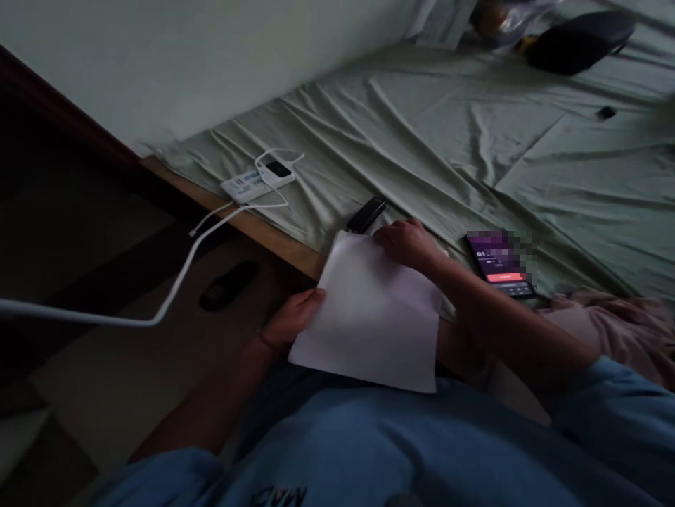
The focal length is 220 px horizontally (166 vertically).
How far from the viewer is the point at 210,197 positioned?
48.3 centimetres

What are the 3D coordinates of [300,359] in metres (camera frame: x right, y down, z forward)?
(-0.054, 0.203, 0.318)

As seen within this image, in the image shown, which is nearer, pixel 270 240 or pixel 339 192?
pixel 270 240

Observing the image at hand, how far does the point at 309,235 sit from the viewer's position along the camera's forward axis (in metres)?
0.433

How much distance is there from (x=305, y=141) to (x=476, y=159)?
0.422 m

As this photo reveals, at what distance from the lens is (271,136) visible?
0.573m

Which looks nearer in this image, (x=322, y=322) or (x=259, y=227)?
(x=322, y=322)

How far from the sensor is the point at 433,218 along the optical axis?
0.456 m

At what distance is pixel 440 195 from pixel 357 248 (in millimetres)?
259

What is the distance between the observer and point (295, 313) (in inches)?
13.16

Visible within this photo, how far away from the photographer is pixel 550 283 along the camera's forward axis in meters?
0.392

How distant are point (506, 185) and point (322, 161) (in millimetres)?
424

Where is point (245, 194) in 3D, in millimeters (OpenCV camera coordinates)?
(-190, -158, 460)

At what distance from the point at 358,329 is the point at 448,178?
18.45 inches

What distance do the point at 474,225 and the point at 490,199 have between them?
0.100 meters

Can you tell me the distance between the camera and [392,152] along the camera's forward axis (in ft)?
1.755

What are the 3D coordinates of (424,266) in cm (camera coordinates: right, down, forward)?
(12.7, 2.5, 31.9)

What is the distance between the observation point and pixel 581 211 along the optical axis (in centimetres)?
46.2

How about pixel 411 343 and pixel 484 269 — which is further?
pixel 484 269

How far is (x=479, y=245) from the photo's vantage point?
41.3 centimetres

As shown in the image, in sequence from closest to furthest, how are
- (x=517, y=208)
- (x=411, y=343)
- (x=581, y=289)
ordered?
(x=411, y=343) → (x=581, y=289) → (x=517, y=208)

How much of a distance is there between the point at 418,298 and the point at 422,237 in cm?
13.3

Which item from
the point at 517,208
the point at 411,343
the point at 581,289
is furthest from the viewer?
the point at 517,208
